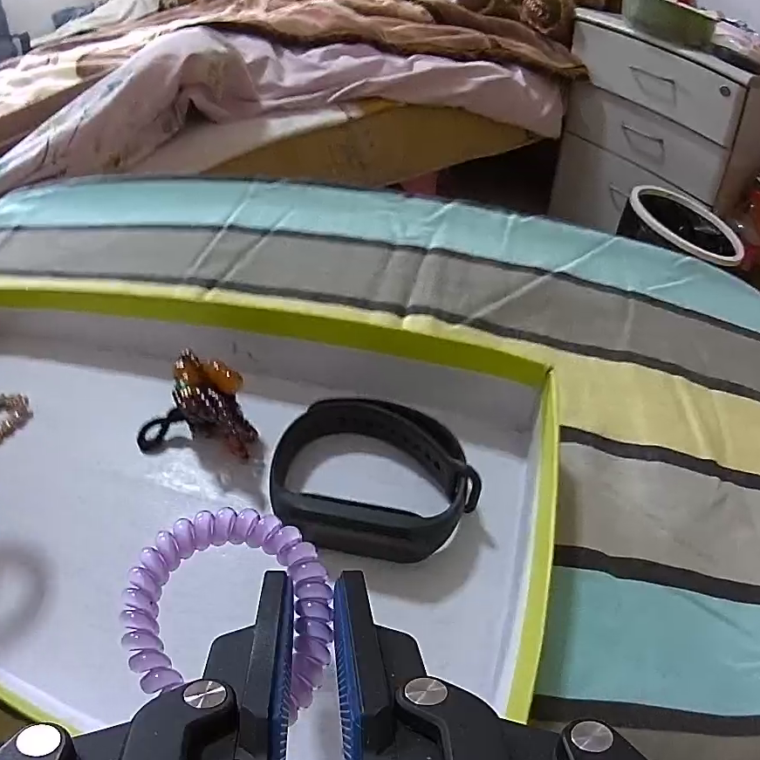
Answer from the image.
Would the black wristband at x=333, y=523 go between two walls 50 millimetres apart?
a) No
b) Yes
a
